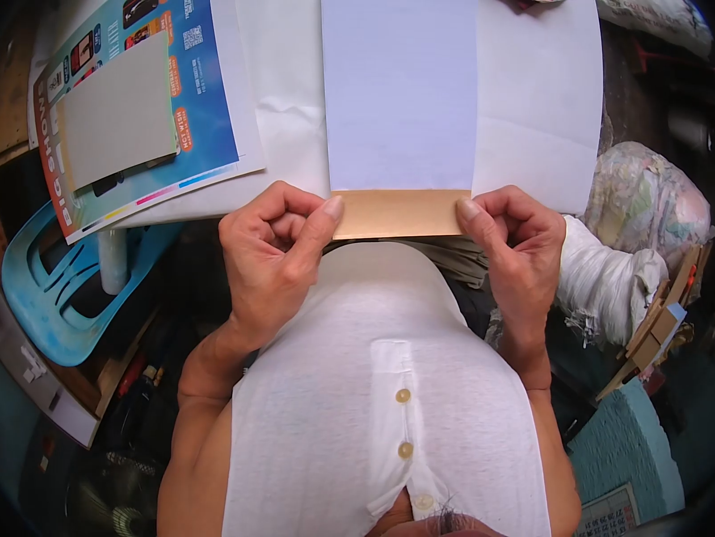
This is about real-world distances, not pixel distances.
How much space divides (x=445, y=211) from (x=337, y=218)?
8.3cm

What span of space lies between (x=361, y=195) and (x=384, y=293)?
14.6 cm

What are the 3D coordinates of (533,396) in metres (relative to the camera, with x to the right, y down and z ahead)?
(0.232, 0.171, 0.278)

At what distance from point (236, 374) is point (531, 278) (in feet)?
0.940

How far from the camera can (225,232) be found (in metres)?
0.167

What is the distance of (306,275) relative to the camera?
0.576 feet

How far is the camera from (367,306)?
11.41 inches

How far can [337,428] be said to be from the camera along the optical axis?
169mm

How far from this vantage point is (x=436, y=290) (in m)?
0.367

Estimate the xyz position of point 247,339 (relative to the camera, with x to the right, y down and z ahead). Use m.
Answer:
(-0.088, 0.057, 0.202)

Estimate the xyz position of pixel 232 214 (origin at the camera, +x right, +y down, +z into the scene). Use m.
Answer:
(-0.084, -0.036, 0.169)

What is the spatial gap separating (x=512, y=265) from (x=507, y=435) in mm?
135

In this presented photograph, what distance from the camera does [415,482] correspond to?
0.134m

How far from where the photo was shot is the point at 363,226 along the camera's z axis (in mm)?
198

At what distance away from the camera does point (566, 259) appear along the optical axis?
100.9 cm

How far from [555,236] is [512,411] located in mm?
147

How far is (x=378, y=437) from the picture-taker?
0.532ft

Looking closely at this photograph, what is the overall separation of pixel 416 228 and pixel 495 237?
0.060 meters
